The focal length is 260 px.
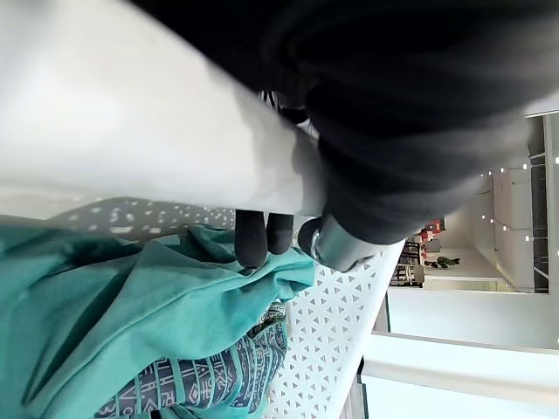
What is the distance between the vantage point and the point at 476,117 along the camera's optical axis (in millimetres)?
45

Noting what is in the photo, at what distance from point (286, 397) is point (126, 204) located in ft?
0.686

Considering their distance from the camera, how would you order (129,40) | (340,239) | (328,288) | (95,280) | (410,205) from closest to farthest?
1. (129,40)
2. (410,205)
3. (340,239)
4. (95,280)
5. (328,288)

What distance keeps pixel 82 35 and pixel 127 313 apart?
0.113 meters

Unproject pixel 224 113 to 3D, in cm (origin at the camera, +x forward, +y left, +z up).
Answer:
(5.4, 1.3, 2.1)

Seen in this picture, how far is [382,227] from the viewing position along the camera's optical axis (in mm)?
73

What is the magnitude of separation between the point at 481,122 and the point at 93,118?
0.062 m

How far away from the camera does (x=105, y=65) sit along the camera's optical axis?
3.8 cm

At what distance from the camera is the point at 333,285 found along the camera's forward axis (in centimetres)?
21.8

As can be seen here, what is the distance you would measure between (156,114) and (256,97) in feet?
0.081

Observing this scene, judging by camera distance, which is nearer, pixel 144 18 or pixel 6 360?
pixel 144 18

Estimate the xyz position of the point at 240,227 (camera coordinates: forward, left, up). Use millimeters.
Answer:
(123, 21, -4)

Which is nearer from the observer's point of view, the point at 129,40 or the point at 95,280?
the point at 129,40

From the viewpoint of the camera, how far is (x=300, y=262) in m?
0.190

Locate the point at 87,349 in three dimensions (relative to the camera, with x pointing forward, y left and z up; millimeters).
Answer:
(105, 79, -52)

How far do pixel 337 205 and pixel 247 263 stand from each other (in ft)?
0.198

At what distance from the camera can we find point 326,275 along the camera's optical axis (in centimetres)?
22.1

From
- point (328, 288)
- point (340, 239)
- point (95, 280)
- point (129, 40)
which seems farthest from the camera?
point (328, 288)

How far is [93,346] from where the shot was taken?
107 mm

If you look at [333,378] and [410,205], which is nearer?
[410,205]

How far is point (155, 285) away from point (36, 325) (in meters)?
0.044

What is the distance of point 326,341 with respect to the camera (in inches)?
8.71

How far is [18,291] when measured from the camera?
0.104 metres
